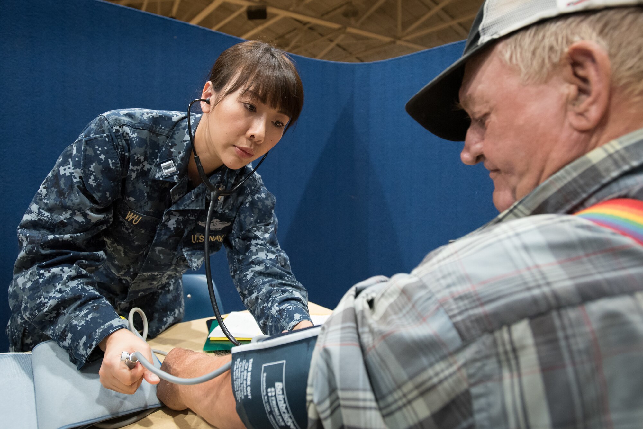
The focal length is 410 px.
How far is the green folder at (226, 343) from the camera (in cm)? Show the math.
Edges: (205, 342), (250, 342)
Physical size ≈ 10.4 cm
Size in the image = 250 − 205 = 45 px
Depth = focal length × physical size / size in the image = 410 × 10.4 / 45 = 94.8 cm
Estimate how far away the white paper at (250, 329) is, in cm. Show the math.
Edges: (208, 336), (329, 315)
Physical size ≈ 32.2 cm
Size in the image = √((329 − 208)² + (336 − 315)²) = 123 px
Depth = focal length × physical size / size in the image = 410 × 32.2 / 123 = 107.3 cm
